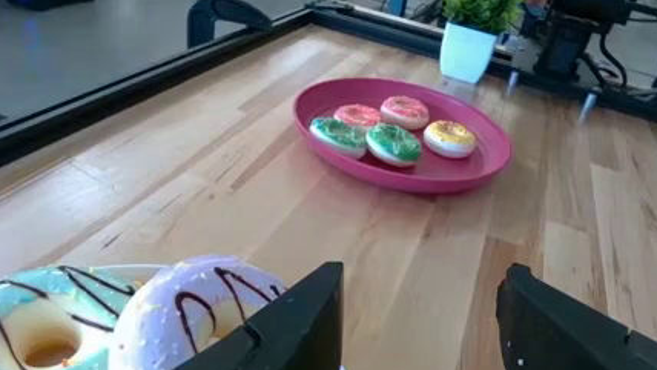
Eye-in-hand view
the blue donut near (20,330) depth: 171 mm
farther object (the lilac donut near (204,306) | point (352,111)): point (352,111)
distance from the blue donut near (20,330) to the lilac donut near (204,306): 70 mm
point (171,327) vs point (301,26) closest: point (171,327)
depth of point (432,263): 324 mm
